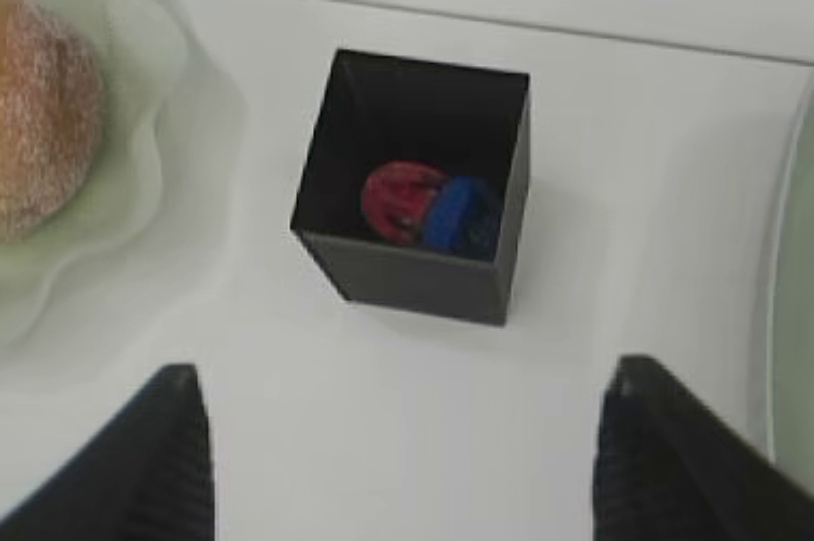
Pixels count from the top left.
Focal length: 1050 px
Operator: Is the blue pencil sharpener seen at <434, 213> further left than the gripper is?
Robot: Nope.
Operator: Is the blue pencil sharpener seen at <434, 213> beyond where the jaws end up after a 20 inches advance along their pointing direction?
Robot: Nope.
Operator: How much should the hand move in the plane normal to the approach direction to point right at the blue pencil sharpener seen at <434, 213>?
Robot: Right 0.8 inches and down 4.6 inches.
